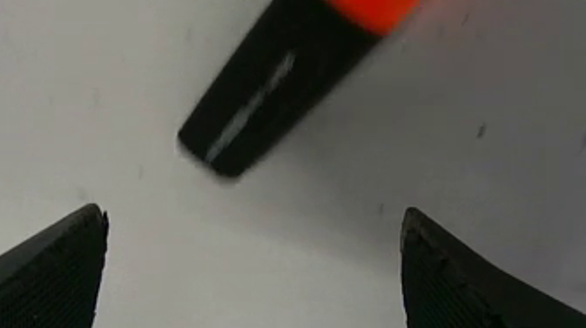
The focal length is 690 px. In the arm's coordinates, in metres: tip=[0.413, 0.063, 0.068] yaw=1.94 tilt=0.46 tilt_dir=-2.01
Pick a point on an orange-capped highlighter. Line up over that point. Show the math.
Orange-capped highlighter: at (332, 37)
Where the gripper would land: (316, 114)
Error right in the image ~ 0.005 m
Error up in the image ~ 0.026 m
Image right, in the arm's axes = (cos(yaw), sin(yaw)) = (cos(1.94), sin(1.94)) = (-0.361, 0.933)
Image up, in the arm's axes = (-sin(yaw), cos(yaw)) = (-0.933, -0.361)
Move = error right * image right + error up * image up = 0.005 * (-0.361, 0.933) + 0.026 * (-0.933, -0.361) = (-0.026, -0.005) m
Goal = tip + move = (0.413, 0.063) + (-0.026, -0.005) = (0.387, 0.058) m
Length of the move = sqrt((-0.026)**2 + (-0.005)**2) = 0.026 m
Lined up before moving (within 0.02 m)? 0.026 >= 0.02, so no
